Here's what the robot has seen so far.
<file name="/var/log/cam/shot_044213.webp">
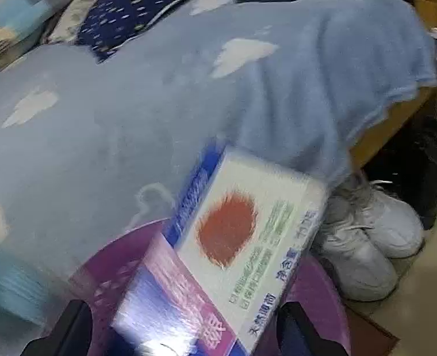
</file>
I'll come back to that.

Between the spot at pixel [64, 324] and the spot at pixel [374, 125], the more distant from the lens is the spot at pixel [374, 125].
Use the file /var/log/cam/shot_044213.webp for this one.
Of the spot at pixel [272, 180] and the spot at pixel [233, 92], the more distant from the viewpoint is the spot at pixel [233, 92].
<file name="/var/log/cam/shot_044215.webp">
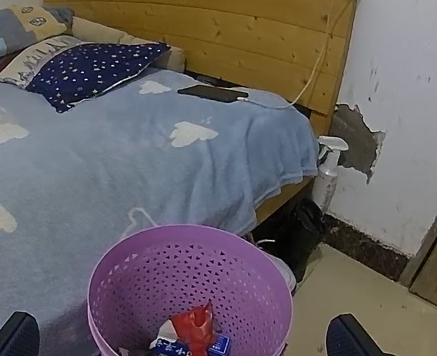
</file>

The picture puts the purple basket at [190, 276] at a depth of 46 centimetres.
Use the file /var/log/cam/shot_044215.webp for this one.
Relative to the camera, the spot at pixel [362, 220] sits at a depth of 94 centimetres.
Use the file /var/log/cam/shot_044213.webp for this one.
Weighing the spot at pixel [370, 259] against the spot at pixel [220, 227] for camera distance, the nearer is the spot at pixel [220, 227].
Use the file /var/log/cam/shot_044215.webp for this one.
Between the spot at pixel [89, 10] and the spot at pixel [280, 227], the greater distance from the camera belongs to the spot at pixel [89, 10].
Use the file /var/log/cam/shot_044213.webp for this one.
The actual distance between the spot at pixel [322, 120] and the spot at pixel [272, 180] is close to 30 centimetres.
